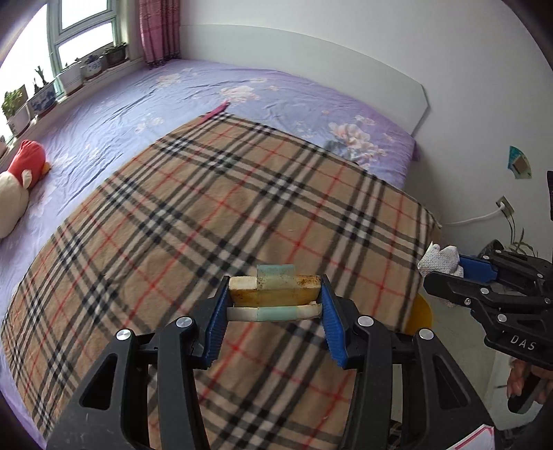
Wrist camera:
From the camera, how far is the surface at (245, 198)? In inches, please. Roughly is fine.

8

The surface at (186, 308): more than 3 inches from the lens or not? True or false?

True.

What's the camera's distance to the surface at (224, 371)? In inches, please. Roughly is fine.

5

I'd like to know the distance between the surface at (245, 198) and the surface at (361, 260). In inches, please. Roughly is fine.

5

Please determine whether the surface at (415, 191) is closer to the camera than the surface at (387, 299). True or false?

False.

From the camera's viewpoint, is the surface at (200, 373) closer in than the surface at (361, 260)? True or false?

True.

